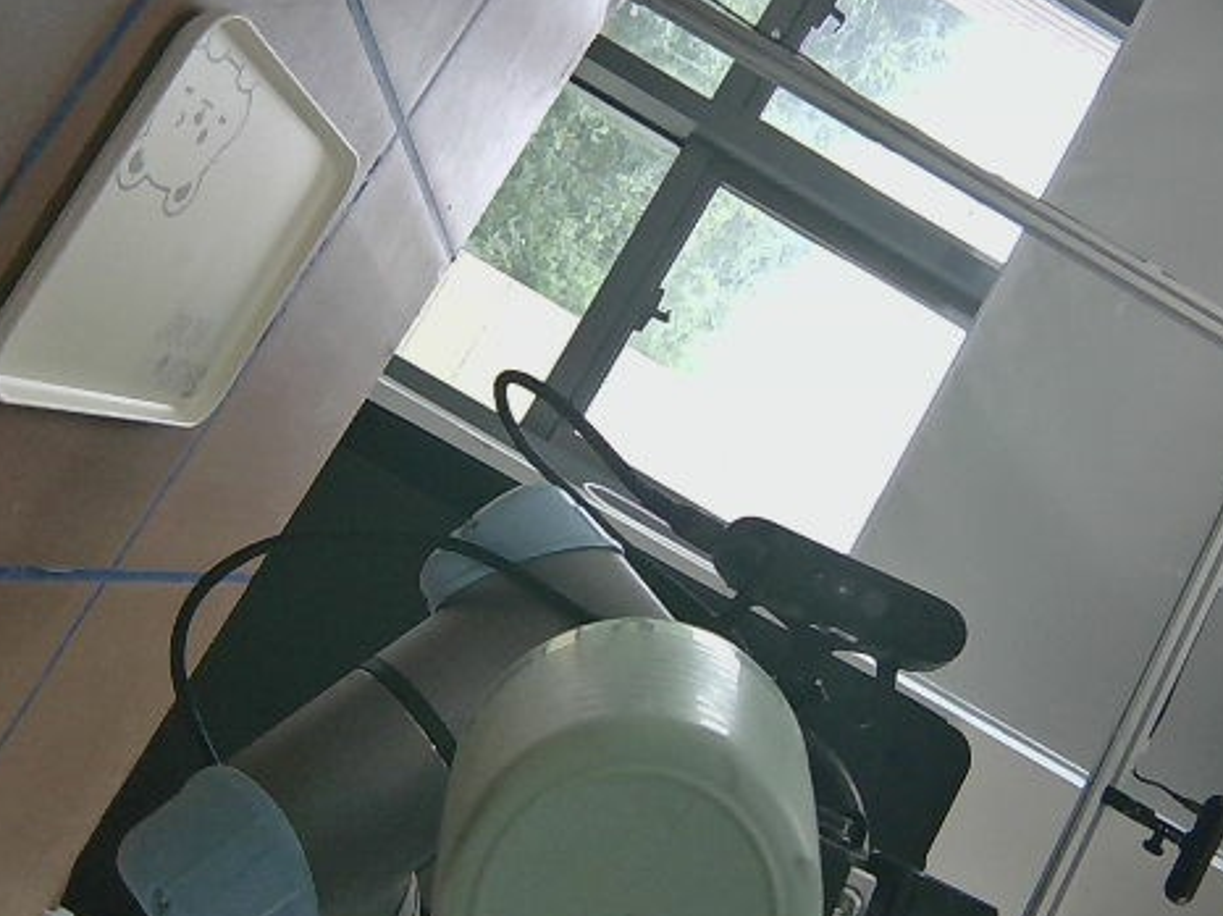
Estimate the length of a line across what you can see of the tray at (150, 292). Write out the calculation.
Real size ≈ 22.5 cm
Edge pixels: (76, 410), (288, 72)
Size in the image = √((288 - 76)² + (410 - 72)²) = 399 px
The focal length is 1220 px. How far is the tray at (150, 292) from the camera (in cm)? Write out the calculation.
Depth = focal length × real size / size in the image = 1220 × 22.5 / 399 = 68.8 cm
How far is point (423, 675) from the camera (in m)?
0.476
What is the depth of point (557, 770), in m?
0.297
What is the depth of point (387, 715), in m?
0.458
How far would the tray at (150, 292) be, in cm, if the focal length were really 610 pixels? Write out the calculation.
Depth = focal length × real size / size in the image = 610 × 22.5 / 399 = 34.4 cm
